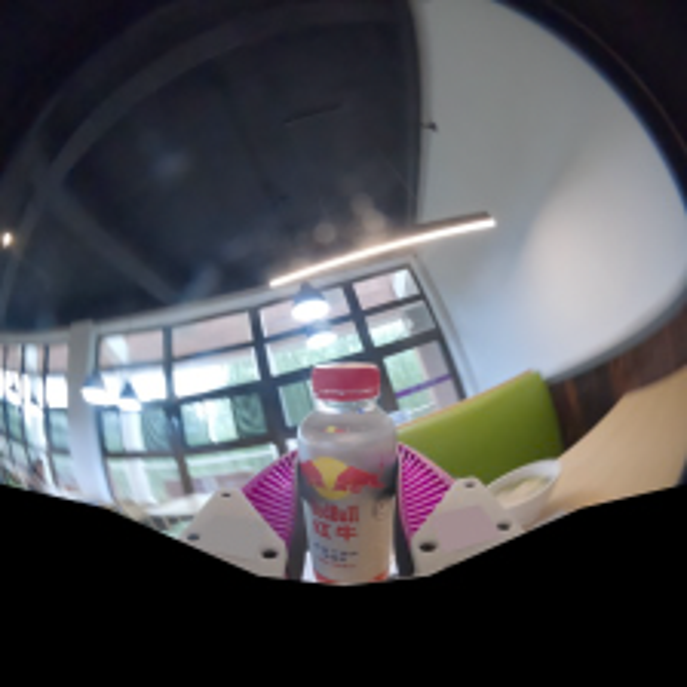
The point at (320, 240) is more remote from the camera than the point at (338, 151) by 3.1 feet.
In this image, the depth of the point at (501, 314) is roughly 6.3 feet.
The distance between the camera and the point at (176, 164) comes out to 5.2 feet.
The distance between the camera and the point at (535, 504) comes out to 1.0 feet.
The point at (191, 173) and the point at (338, 151) are 4.6 feet apart.
From the viewpoint of this photo, the point at (501, 268) is 5.6 feet away.
From the point at (501, 268) to the point at (535, 504) it is 6.1 feet.
